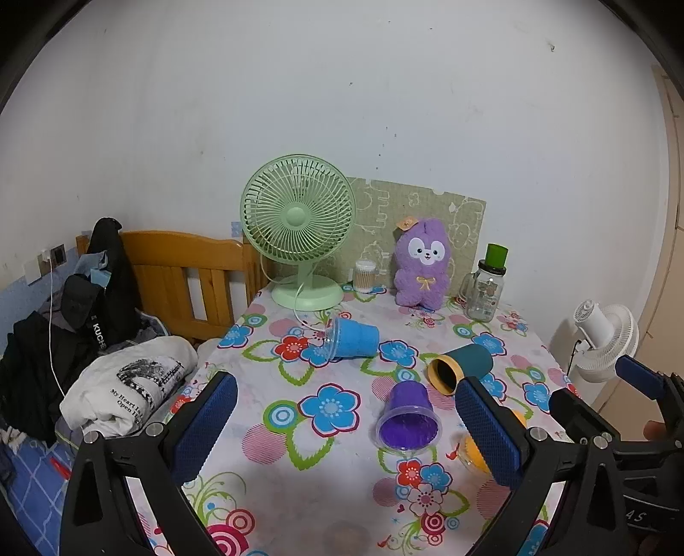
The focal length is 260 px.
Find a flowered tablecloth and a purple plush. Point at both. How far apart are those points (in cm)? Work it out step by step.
Flowered tablecloth: at (299, 491), depth ≈ 22.4 cm
Purple plush: at (420, 269), depth ≈ 59.7 cm
Difference in the image plane ≈ 35.6 cm
Depth difference = 59.7 - 22.4 = 37.3 cm
Total distance = √(difference in the image plane² + depth difference²) = √(35.6² + 37.3²) = 51.6 cm
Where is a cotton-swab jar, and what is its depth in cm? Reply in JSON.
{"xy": [366, 275], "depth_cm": 66.8}
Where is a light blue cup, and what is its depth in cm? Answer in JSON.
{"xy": [352, 338], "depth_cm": 41.2}
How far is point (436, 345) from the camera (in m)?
0.49
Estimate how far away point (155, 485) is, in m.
0.04
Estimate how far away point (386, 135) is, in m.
0.56
